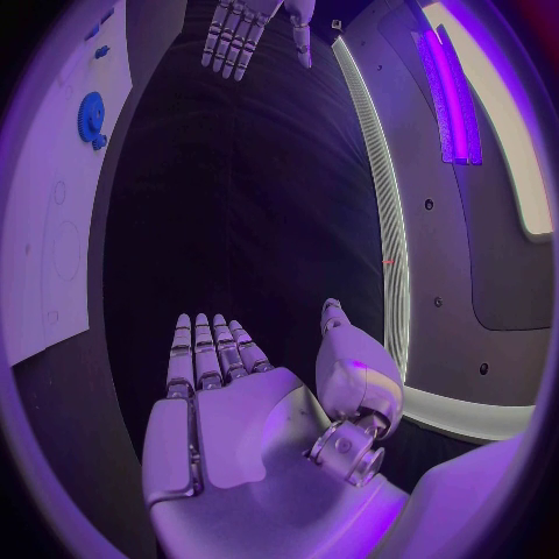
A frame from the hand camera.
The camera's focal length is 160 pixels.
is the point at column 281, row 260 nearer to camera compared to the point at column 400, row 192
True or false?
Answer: true
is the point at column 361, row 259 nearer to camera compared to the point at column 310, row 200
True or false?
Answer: false
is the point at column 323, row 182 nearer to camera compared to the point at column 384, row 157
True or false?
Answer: true
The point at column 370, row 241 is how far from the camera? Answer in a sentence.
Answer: The distance between the camera and the point at column 370, row 241 comes out to 108.8cm.
